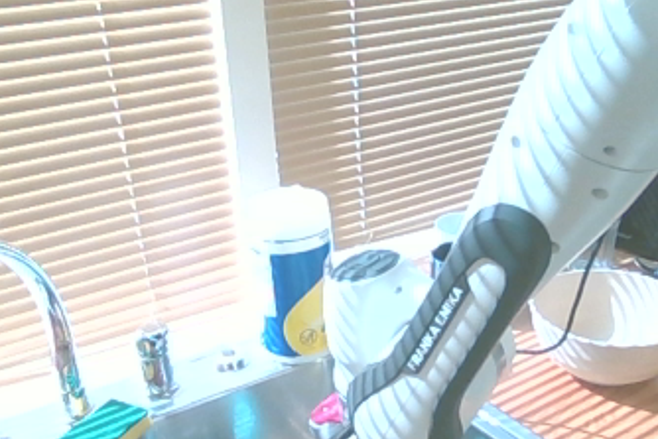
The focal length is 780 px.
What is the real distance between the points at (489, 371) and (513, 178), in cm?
20.2
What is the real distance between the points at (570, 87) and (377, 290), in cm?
27.1
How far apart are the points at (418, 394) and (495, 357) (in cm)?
10.9
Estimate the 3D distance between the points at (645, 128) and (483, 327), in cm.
16.8
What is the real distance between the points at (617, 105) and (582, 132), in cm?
2.7
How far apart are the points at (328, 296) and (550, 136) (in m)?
0.28
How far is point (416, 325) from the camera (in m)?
0.57
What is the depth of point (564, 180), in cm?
50.7
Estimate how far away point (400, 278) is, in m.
0.69
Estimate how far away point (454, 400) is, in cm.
57.8
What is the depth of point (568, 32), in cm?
48.1
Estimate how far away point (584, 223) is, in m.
0.52
